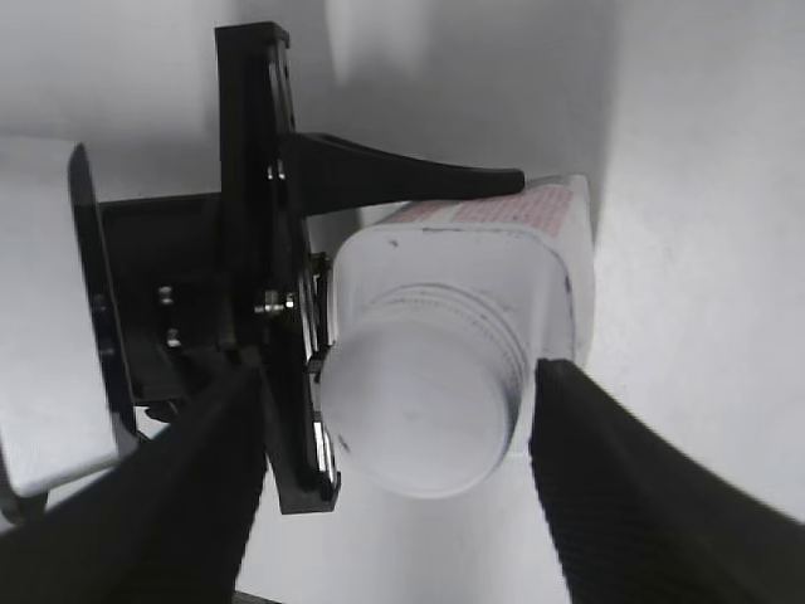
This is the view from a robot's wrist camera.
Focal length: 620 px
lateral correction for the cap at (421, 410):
4 mm to the right
